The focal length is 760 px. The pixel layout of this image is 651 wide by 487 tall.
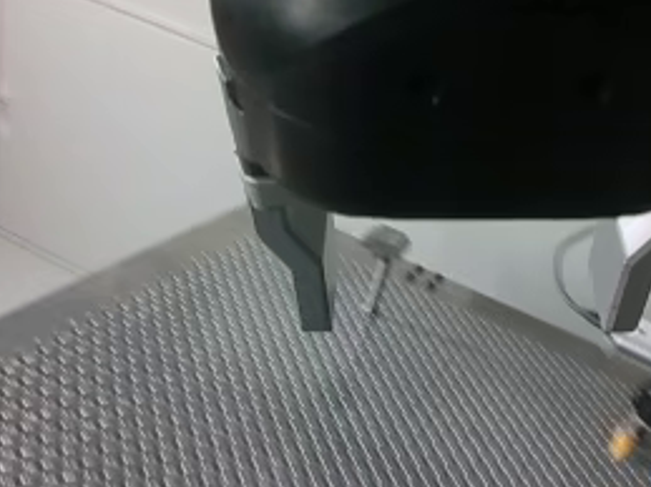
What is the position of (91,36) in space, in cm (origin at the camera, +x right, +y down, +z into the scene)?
(-50.4, -45.0, 175.8)

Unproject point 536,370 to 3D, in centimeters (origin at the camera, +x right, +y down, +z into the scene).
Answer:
(23.9, 14.4, 84.4)

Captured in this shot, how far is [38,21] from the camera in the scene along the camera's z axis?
71.46 inches

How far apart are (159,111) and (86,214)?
373 mm

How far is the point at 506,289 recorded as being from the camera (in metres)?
1.445

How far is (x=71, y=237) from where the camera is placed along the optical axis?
6.515 feet

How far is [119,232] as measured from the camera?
1902 mm

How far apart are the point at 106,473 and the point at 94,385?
10.2 centimetres

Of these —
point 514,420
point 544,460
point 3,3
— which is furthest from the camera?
point 3,3

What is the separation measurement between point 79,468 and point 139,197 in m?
1.293

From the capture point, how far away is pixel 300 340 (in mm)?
800

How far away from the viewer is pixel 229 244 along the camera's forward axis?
3.091 ft

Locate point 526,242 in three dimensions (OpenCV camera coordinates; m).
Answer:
(0.374, -0.003, 1.396)

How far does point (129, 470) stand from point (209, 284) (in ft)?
0.934

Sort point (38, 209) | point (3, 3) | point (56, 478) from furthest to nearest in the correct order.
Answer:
point (38, 209) > point (3, 3) > point (56, 478)

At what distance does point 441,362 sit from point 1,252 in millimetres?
1551

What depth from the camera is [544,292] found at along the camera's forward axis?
1411mm

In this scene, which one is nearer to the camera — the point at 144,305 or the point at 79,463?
the point at 79,463

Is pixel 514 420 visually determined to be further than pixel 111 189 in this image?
No

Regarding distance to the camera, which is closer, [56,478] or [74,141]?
[56,478]

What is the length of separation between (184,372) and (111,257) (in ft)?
4.228

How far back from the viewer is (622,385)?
85.3 centimetres

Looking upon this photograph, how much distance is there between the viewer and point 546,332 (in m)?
0.926
